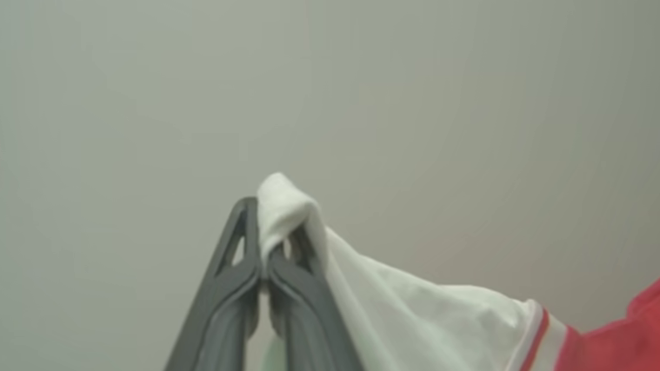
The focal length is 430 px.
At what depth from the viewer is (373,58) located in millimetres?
450

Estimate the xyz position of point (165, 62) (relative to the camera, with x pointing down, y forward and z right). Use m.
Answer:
(-0.123, 0.397, -0.161)

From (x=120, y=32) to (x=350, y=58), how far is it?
23.5 centimetres

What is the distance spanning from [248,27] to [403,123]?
0.611ft

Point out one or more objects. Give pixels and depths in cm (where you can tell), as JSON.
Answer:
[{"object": "pale wall", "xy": [38, 101], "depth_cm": 36.7}, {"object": "white sleeve", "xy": [431, 351]}]

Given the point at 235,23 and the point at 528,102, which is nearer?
the point at 235,23

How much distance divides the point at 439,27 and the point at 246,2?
0.20 metres

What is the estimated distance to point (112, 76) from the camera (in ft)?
1.26

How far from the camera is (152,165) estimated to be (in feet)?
1.12

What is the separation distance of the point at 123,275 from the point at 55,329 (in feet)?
0.20

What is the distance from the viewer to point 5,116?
0.36 meters

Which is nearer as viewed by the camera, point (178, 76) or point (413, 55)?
point (178, 76)

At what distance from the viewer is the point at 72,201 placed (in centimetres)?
31.6

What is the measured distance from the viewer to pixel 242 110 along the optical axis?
40.8 centimetres

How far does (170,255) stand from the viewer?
33.9cm

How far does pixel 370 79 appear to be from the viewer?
452mm

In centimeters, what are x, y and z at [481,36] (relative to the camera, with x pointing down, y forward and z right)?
(-16.3, 49.4, 16.1)

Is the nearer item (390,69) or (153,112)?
(153,112)
